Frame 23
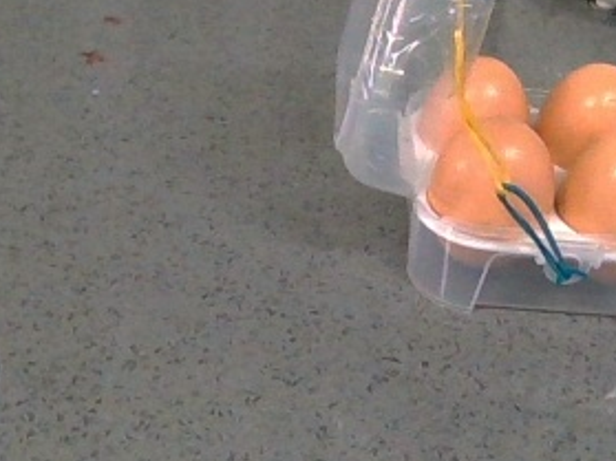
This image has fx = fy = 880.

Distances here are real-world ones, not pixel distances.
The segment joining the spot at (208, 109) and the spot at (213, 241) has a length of 4.1 inches.
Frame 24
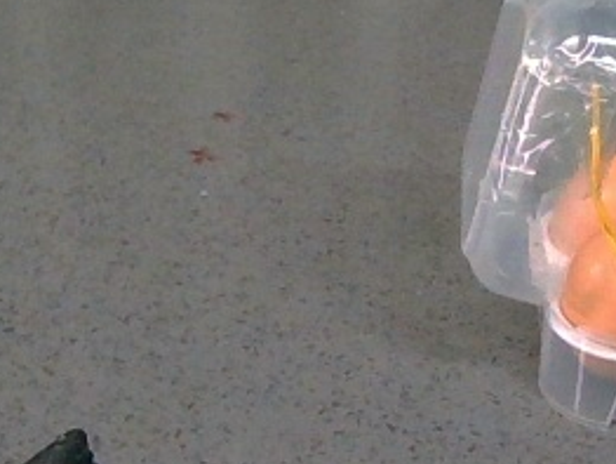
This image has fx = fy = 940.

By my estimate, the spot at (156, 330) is 13.6 inches from the camera.
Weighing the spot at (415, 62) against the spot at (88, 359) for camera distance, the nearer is the spot at (88, 359).
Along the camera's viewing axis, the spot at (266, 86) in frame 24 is 21.8 inches out.
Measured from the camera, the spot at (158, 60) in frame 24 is 23.1 inches away.
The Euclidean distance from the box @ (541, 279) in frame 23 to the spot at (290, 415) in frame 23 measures 3.9 inches.
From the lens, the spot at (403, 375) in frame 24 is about 12.6 inches away.
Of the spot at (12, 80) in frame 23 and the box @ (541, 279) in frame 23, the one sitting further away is the spot at (12, 80) in frame 23.
